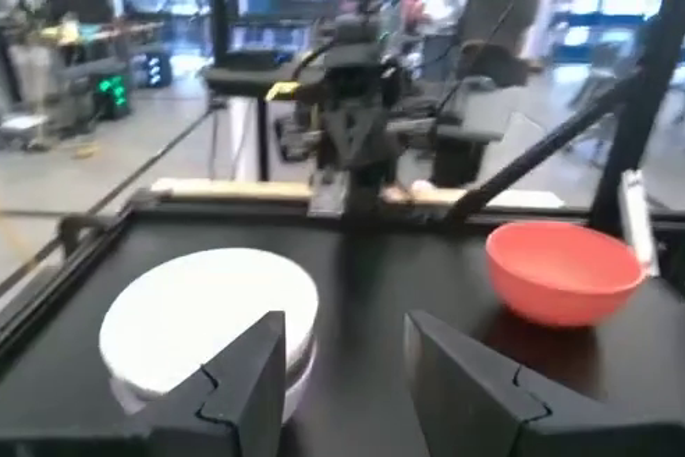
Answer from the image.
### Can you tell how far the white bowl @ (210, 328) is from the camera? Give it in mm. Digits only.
335

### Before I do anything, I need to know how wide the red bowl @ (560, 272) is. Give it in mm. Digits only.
149

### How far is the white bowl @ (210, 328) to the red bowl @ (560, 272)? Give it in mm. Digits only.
414

